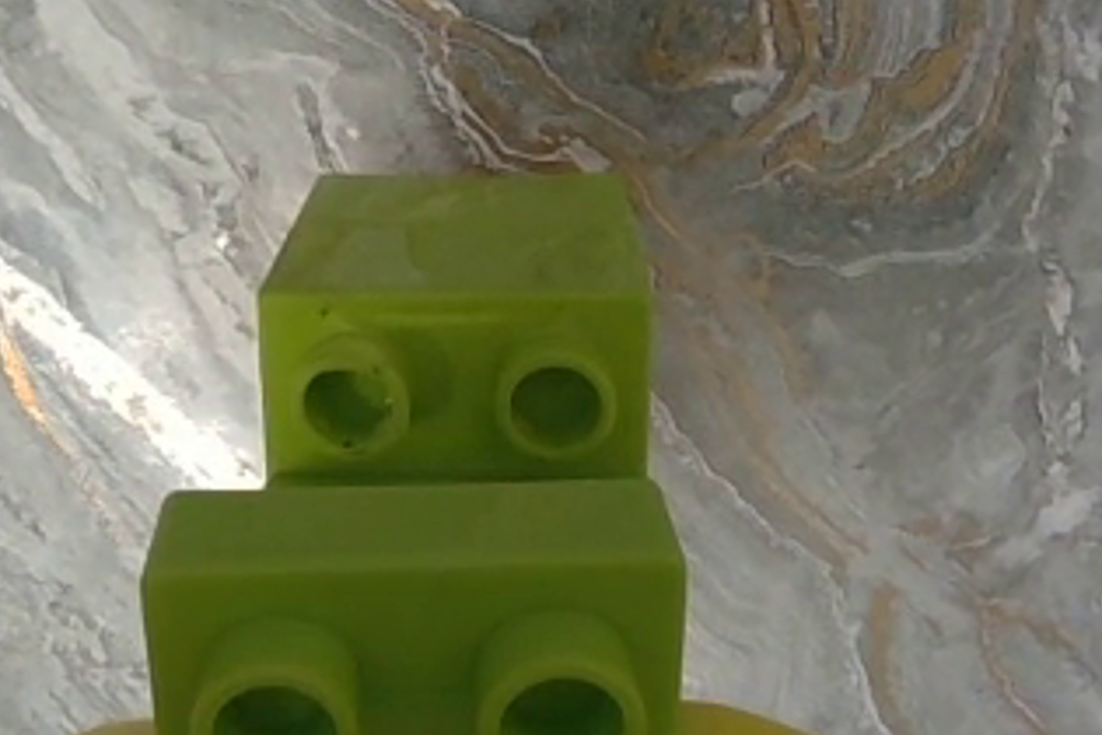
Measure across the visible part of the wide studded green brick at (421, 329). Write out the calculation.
Actual span ≈ 2.7 cm
Edge pixels: (260, 329), (648, 329)
Apparent span = 648 - 260 = 388 px
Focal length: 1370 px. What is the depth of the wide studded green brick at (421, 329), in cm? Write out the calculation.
Depth = focal length · actual span / apparent span = 1370 · 2.7 / 388 = 9.5 cm
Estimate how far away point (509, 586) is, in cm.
7.8
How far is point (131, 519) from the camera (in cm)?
20.3
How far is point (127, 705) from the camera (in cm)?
21.3
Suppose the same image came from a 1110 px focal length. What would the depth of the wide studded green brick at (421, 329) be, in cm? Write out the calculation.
Depth = focal length · actual span / apparent span = 1110 · 2.7 / 388 = 7.7 cm
